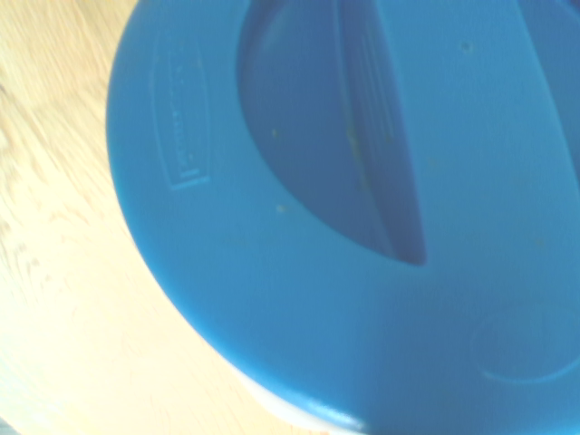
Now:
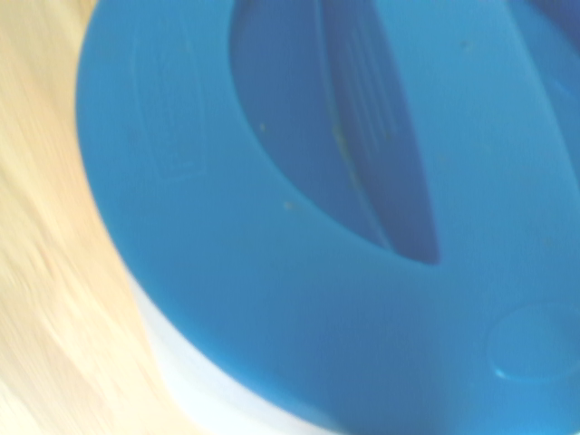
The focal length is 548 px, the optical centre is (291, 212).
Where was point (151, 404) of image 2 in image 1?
[125, 296]
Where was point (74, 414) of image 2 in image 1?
[25, 294]
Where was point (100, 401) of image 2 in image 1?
[59, 284]
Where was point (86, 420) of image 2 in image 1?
[40, 302]
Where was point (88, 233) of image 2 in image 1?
[47, 69]
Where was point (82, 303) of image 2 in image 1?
[38, 165]
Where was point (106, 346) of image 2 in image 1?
[69, 224]
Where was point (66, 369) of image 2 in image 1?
[15, 243]
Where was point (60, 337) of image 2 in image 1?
[6, 204]
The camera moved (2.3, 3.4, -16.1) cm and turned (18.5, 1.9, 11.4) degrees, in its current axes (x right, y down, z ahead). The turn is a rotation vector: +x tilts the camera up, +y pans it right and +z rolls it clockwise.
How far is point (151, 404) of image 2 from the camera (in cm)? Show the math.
Match in image 1: (125, 296)
Lens distortion: small
Corrected for the turn = (125, 296) rotated by (-18.5, -1.9, -11.4) degrees = (125, 534)
Parallax in y = 534 - 404 = 130 px
Pixels from centre = 534 - 212 = 322 px
Depth = (focal length × move down - pixels from centre × move ahead) / parallax = (548 × 3.4 - 322 × (-16.1)) / 130 = (1863.2 - (-5184.2)) / 130 = 7047.4 / 130 = 54.2 cm
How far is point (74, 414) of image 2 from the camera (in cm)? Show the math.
Match in image 1: (25, 294)
Lens distortion: small
Corrected for the turn = (25, 294) rotated by (-18.5, -1.9, -11.4) degrees = (10, 558)
Parallax in y = 558 - 414 = 144 px
Pixels from centre = 558 - 212 = 346 px
Depth = (focal length × move down - pixels from centre × move ahead) / parallax = (548 × 3.4 - 346 × (-16.1)) / 144 = (1863.2 - (-5570.6)) / 144 = 7433.8 / 144 = 51.6 cm
